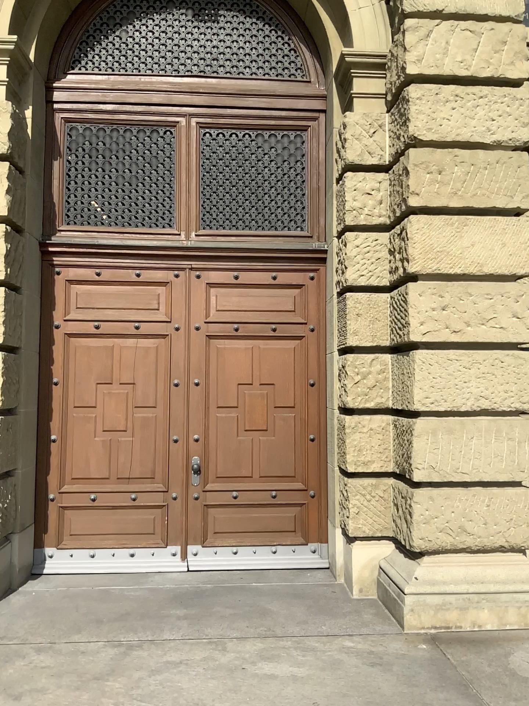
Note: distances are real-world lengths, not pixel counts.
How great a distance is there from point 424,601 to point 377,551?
605 mm

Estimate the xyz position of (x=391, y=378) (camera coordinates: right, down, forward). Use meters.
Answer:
(1.00, 0.25, 4.59)

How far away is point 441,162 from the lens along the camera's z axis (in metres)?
4.46

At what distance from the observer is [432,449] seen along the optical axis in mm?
4316

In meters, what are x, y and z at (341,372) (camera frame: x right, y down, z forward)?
(0.65, 0.22, 4.89)

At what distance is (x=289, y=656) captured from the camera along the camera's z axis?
3588mm

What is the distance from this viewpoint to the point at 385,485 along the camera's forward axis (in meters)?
4.62

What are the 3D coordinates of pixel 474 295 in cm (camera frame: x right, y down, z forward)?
(157, -37, 437)

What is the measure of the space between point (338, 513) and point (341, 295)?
1.85 m

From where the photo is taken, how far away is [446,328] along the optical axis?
4.37 metres

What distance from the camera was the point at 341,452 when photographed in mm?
4910

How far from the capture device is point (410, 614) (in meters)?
4.00

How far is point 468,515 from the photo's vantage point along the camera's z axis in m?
4.25

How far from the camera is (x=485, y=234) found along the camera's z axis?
4.39 meters

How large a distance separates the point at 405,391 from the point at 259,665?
2.17 meters

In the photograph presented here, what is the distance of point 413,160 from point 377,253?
0.76 meters

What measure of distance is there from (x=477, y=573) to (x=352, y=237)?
9.00 feet
